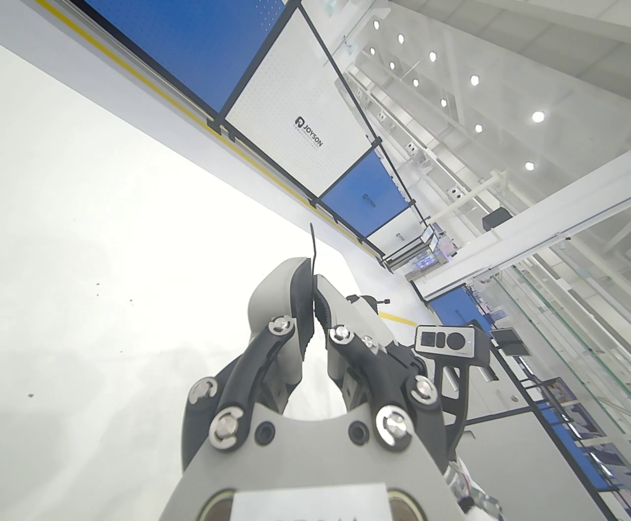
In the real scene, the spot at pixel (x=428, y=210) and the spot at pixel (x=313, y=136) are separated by 2.85 metres, point to point.
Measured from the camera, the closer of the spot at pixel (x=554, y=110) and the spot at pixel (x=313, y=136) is the spot at pixel (x=313, y=136).
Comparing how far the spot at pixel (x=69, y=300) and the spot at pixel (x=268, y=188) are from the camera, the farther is the spot at pixel (x=268, y=188).
